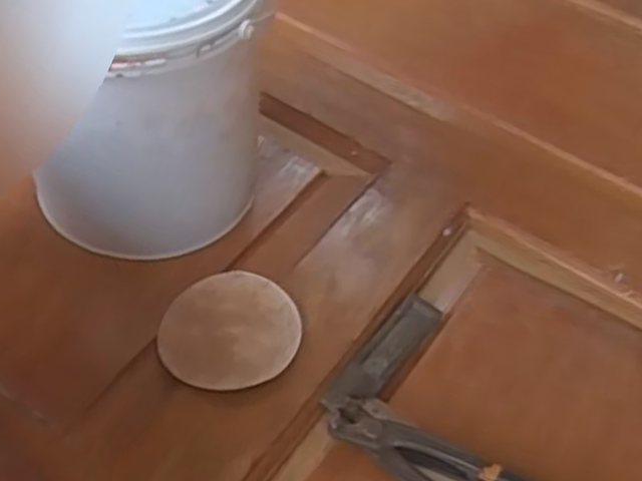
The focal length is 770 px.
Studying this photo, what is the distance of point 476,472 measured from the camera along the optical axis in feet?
1.578

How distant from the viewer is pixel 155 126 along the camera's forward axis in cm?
47.9

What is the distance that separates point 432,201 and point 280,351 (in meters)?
0.182

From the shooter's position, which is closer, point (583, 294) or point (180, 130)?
point (180, 130)

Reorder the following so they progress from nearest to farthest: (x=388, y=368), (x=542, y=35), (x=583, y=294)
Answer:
(x=388, y=368) → (x=583, y=294) → (x=542, y=35)

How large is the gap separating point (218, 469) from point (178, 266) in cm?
21.7

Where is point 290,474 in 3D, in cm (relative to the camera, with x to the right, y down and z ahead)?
(-1.9, 14.8, 49.1)

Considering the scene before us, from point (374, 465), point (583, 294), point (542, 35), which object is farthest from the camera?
point (542, 35)

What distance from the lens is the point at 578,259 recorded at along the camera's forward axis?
1.997 feet

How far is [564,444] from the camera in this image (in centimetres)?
52.1

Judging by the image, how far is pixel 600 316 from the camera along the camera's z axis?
1.935 feet

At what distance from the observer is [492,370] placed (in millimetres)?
544

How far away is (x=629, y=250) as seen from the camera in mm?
613

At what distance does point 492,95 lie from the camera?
2.594 ft

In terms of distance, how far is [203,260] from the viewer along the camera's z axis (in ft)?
2.104

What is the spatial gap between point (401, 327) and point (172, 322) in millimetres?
163

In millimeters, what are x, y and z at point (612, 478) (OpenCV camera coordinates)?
(189, 155, 509)

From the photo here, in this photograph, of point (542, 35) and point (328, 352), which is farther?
point (542, 35)

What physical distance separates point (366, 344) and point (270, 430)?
9.6 centimetres

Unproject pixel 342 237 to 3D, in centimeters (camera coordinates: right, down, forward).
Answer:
(1.7, -0.2, 60.9)

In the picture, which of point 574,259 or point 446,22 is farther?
point 446,22

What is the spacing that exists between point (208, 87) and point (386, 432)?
24.0 cm

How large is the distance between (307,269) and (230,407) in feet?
0.462
